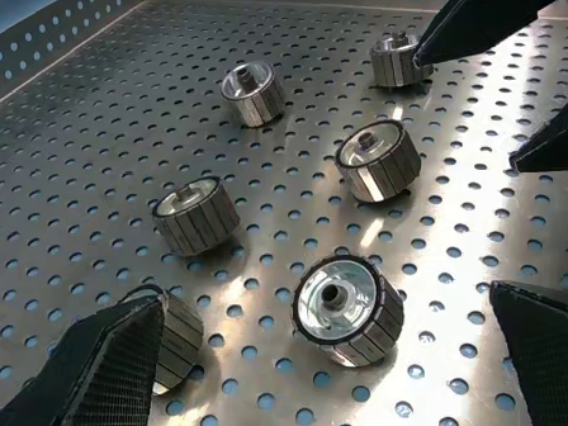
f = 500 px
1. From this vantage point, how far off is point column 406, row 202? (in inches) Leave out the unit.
9.1
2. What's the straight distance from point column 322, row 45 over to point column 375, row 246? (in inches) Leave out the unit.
7.7
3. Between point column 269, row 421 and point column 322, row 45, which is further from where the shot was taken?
point column 322, row 45
